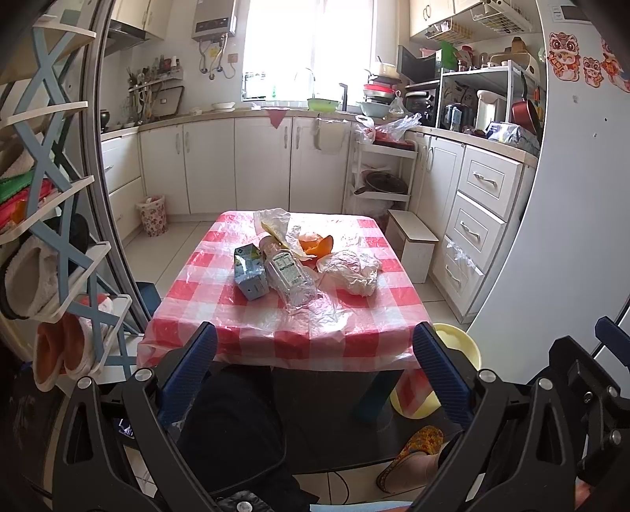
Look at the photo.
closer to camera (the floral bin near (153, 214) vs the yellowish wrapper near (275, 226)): the yellowish wrapper
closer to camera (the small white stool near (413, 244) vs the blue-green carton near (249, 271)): the blue-green carton
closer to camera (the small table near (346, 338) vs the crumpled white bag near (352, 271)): the small table
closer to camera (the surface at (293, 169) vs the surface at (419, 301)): the surface at (419, 301)
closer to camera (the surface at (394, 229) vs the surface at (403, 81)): the surface at (394, 229)
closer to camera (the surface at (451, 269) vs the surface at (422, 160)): the surface at (451, 269)
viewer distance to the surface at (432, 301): 1079 mm
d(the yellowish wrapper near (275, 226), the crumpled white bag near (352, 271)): 171 mm
